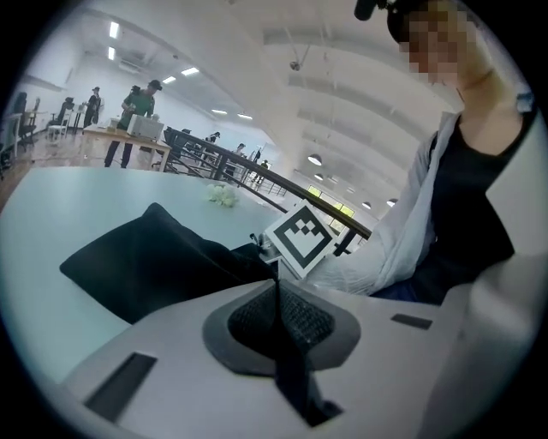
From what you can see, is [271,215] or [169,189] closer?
[169,189]

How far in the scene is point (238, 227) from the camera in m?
0.478

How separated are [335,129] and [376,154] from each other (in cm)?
162.5

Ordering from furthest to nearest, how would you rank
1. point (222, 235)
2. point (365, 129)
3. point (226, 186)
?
point (365, 129), point (226, 186), point (222, 235)

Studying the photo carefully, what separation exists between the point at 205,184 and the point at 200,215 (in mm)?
408

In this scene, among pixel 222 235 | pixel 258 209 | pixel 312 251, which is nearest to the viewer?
pixel 312 251

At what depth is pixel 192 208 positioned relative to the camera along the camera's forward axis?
0.418 metres

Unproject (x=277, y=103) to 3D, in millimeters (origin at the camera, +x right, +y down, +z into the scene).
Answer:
(88, -3320, 2989)

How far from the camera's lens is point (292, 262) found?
5.19 inches

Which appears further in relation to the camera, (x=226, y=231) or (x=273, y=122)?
(x=273, y=122)

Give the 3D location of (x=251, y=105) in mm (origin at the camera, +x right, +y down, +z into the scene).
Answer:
(-552, -2652, 2444)

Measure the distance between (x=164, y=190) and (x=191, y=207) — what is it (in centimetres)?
14.4

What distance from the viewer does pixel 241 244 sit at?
39.1cm

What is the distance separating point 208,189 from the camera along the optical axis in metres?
0.557

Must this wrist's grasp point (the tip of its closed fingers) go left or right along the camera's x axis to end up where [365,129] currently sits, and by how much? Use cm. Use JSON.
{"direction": "right", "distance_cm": 259.9}

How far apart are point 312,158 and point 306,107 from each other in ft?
5.812

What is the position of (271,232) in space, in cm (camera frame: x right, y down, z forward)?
(-0.3, 1.6, 13.9)

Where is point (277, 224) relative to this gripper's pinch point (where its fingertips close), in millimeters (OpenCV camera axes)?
(-5, -47, 33)

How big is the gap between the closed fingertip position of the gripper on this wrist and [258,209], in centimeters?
72.1

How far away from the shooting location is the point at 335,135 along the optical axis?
392.9cm

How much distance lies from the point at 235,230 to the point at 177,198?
0.256 m

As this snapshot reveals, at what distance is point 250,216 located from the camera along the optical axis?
643mm

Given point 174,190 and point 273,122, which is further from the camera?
point 273,122

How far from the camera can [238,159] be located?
114.9cm

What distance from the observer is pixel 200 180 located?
0.737 meters

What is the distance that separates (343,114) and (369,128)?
0.829m
